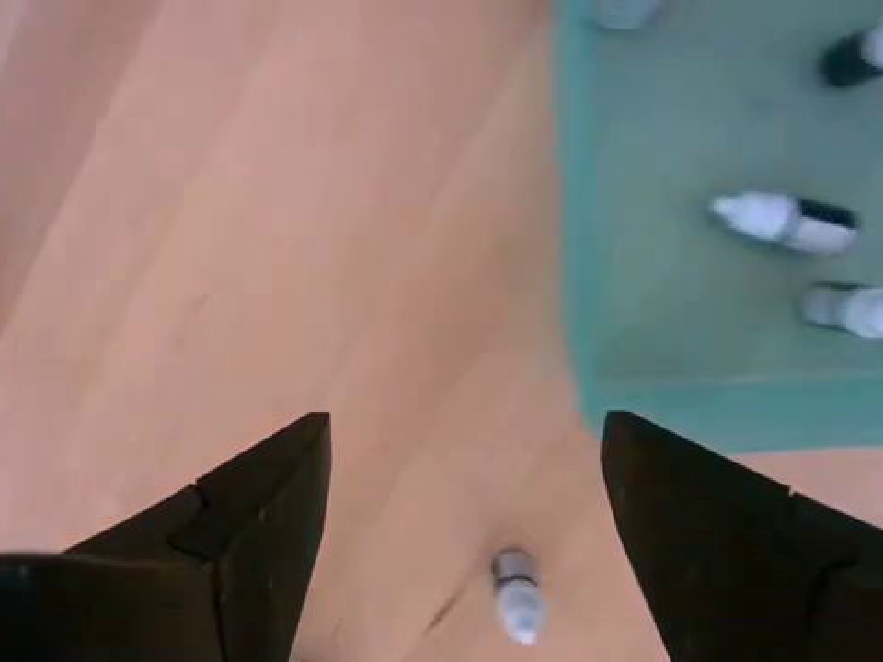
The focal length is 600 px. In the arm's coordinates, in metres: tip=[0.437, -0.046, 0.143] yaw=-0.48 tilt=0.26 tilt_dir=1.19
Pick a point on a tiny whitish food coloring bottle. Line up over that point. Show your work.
Tiny whitish food coloring bottle: pixel (878, 313)
Spot straight below the gripper: (430, 353)
Gap right in the picture ≈ 0.161 m
Gap up in the picture ≈ 0.018 m
Picture right, in the arm's axes = (cos(yaw), sin(yaw)) = (cos(-0.48), sin(-0.48)) = (0.887, -0.462)
Picture up, in the arm's axes = (-sin(yaw), cos(yaw)) = (0.462, 0.887)
Move = gap right · picture right + gap up · picture up = 0.161 · (0.887, -0.462) + 0.018 · (0.462, 0.887) = (0.151, -0.058) m
Goal = tip + move = (0.437, -0.046) + (0.151, -0.058) = (0.588, -0.104) m
Length of the move = √(0.151² + (-0.058)²) = 0.162 m
Lined up already (within 0.02 m)? 0.162 ≥ 0.02, so no
